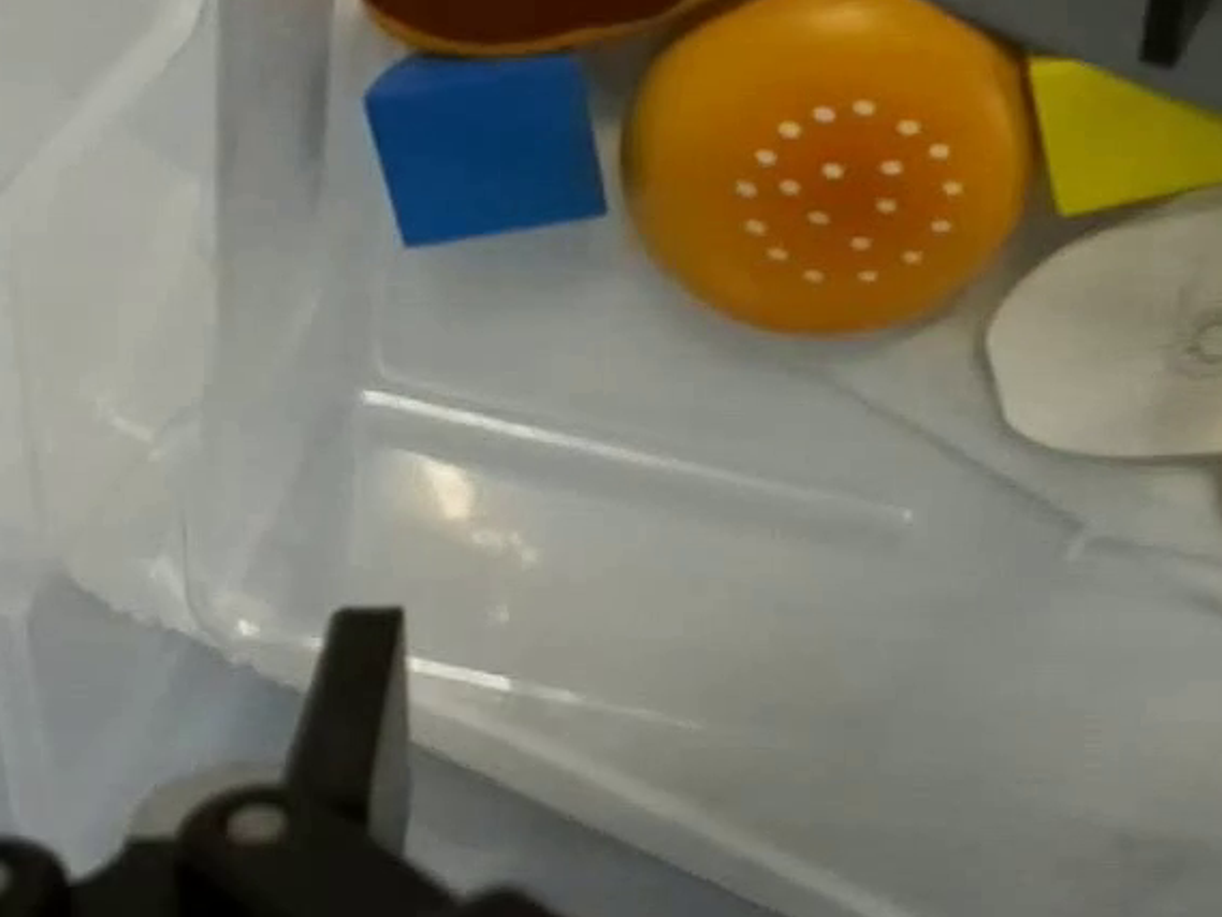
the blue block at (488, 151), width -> Approximately 0.037m.
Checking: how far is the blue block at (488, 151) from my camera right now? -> Roughly 0.267m from the viewpoint.
